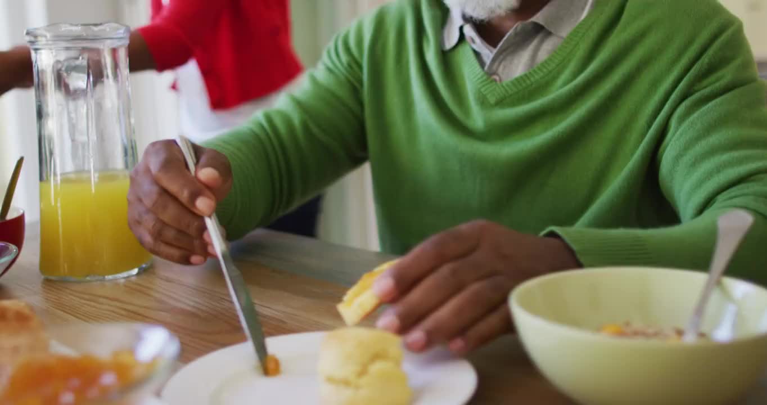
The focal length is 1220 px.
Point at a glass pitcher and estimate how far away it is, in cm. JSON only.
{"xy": [84, 152], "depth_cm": 123.6}
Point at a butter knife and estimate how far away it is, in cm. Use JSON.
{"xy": [231, 272], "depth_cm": 104.0}
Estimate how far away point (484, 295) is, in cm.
95.0
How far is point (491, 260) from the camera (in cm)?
97.6
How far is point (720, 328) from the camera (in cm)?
88.9
